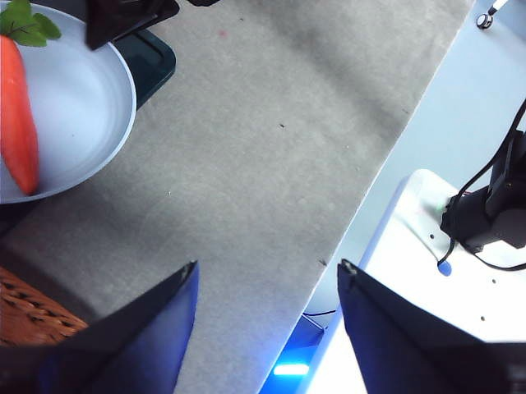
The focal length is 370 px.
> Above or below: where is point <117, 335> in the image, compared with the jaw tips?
Below
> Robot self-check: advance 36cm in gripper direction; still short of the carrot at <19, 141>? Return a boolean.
False
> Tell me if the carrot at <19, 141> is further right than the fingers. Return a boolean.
False
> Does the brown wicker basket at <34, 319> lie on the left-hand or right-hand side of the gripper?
Left
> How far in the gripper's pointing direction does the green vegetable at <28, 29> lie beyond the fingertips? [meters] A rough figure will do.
0.26m
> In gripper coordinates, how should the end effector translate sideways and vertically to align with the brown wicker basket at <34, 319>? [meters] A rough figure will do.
0.16m to the left, then 0.10m down
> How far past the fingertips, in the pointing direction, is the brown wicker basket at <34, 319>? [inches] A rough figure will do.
4in
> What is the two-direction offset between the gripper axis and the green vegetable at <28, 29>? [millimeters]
218mm to the left, then 97mm up
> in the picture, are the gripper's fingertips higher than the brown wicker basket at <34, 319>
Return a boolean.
True
